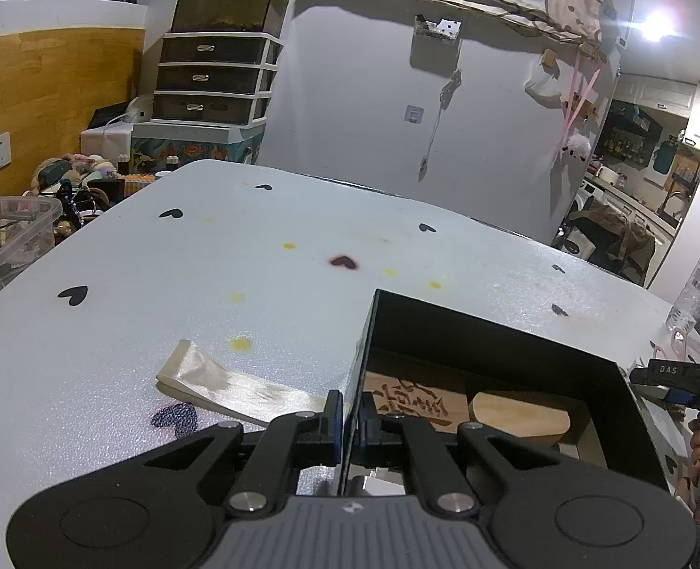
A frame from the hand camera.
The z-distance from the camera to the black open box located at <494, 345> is 215 millimeters.
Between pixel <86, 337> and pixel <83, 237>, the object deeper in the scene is pixel <83, 237>.
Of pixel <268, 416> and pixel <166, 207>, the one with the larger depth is pixel <166, 207>.
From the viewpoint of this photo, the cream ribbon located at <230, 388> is 199 millimeters away.
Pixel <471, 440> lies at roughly 81 millimeters from the camera.
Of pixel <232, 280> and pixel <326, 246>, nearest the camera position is pixel <232, 280>.
